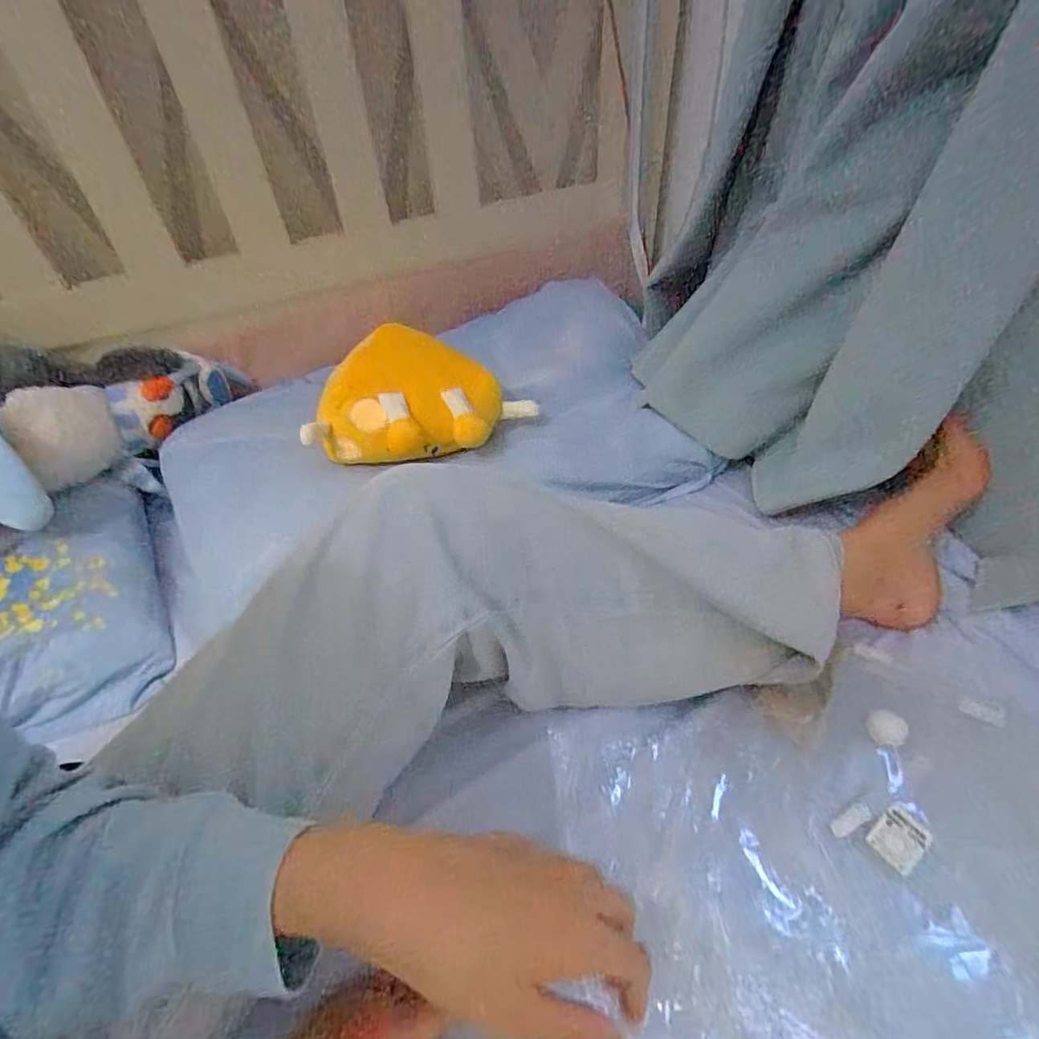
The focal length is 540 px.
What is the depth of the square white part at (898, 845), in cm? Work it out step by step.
Opposite edges: (876, 818), (922, 859)
Real size ≈ 4.4 cm
Size in the image = √((922 − 876)² + (859 − 818)²) = 62 px
Distance = focal length × real size ÷ size in the image = 540 × 4.4 ÷ 62 = 38.3 cm
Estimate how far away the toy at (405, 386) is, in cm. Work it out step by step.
Opposite edges: (315, 410), (539, 408)
Real size ≈ 25.7 cm
Size in the image = √((539 − 315)² + (410 − 408)²) = 224 px
Distance = focal length × real size ÷ size in the image = 540 × 25.7 ÷ 224 = 62.0 cm
